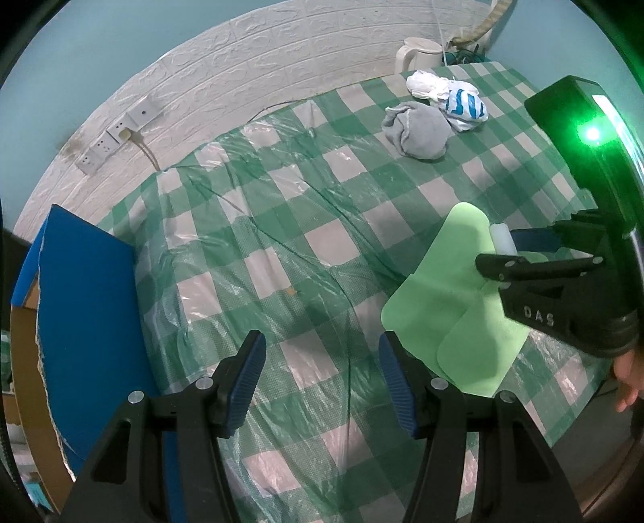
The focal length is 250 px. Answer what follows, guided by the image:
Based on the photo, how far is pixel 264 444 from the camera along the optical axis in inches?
5.19

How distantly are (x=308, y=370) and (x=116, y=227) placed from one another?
269 millimetres

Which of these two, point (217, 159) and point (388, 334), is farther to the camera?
point (217, 159)

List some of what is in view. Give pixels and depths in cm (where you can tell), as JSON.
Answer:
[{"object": "white kettle", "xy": [419, 52]}, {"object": "strip", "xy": [501, 237], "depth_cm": 15.2}, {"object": "green sheet", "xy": [443, 306], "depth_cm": 16.2}, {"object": "blue-lined cardboard box", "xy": [81, 302]}]

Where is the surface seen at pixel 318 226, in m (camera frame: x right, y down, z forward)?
(-0.001, -0.035, 0.190)

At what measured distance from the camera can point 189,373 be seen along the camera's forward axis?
14.9cm

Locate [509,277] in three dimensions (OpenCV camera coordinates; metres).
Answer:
(0.110, 0.004, 0.113)

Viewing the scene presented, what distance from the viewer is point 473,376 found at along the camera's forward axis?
0.139 metres

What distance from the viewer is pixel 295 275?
178mm

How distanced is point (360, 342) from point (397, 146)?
0.562 feet

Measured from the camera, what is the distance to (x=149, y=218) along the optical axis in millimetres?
203

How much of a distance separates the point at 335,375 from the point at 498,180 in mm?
237

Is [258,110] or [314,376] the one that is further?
[258,110]

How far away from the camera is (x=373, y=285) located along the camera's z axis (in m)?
0.174

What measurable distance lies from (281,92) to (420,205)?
0.715 m

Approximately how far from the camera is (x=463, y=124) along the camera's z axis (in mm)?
193

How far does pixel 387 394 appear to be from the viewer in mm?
148

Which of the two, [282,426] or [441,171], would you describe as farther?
[441,171]
